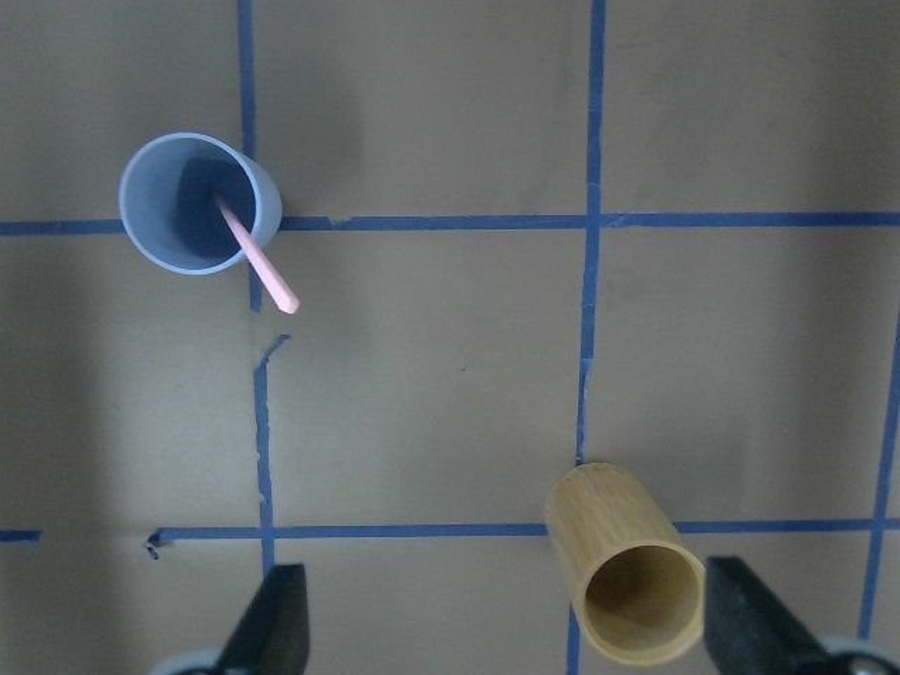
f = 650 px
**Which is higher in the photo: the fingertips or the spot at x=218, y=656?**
the fingertips

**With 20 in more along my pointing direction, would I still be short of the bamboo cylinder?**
no

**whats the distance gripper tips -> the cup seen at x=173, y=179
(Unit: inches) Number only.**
13.8

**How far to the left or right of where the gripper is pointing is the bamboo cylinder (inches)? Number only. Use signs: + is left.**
-4.5

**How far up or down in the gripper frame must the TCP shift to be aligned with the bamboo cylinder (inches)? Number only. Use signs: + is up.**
-5.7

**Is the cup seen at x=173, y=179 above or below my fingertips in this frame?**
above

